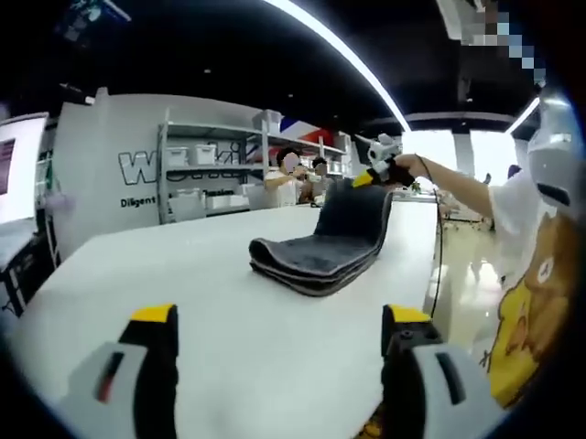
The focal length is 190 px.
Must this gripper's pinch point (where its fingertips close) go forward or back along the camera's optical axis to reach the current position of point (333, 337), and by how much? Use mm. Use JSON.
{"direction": "forward", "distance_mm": 41}

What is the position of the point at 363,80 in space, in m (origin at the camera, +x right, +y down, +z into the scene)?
(1.435, -2.633, 2.718)

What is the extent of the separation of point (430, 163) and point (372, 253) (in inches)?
10.63

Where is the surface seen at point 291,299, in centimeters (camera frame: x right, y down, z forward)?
(0.6, 10.9, 24.6)

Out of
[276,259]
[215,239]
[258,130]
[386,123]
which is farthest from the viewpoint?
[386,123]

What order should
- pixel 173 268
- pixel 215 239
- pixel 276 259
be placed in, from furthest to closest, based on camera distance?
1. pixel 215 239
2. pixel 173 268
3. pixel 276 259

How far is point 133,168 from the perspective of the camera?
1.901 meters

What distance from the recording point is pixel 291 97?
3.277 meters

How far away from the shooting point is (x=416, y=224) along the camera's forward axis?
2.091 ft

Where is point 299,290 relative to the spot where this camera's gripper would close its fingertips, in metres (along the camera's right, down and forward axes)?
(0.021, 0.052, 0.138)

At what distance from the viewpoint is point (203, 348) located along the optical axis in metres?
0.146

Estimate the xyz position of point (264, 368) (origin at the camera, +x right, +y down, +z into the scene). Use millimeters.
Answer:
(-20, 129, 128)

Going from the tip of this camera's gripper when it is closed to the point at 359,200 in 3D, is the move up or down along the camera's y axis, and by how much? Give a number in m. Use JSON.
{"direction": "up", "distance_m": 0.091}

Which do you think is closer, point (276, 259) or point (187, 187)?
point (276, 259)

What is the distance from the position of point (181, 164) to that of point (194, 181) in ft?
2.144

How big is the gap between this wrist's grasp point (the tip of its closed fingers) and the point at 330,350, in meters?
0.087

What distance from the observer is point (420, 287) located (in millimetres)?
224

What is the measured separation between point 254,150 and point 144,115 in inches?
80.97

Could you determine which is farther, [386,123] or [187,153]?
[386,123]

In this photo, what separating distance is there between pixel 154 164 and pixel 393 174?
280.4 centimetres

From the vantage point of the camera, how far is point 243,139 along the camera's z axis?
306.2cm

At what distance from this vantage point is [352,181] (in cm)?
42.0

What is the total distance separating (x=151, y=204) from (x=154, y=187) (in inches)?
9.59

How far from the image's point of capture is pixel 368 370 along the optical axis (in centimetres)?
11.2

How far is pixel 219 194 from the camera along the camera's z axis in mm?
2962

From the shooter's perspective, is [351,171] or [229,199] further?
[351,171]

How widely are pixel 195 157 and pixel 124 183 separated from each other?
1.106 metres
